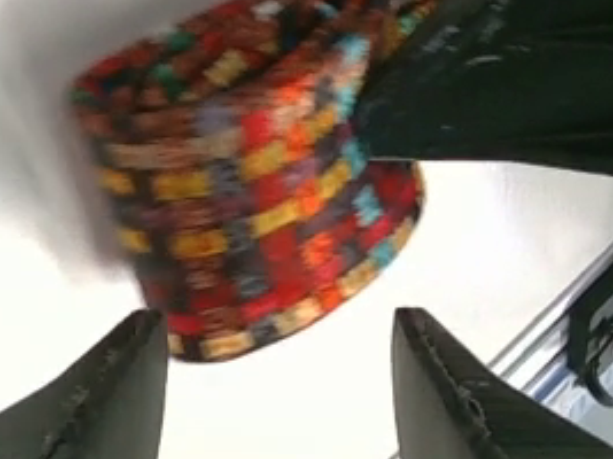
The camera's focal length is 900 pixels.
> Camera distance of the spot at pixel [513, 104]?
Around 16.4 centimetres.
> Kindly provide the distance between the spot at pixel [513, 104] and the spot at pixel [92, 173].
Around 8.3 centimetres.
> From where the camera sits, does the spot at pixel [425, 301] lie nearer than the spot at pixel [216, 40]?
No.
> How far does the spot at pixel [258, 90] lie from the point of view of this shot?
Around 16.1 centimetres.
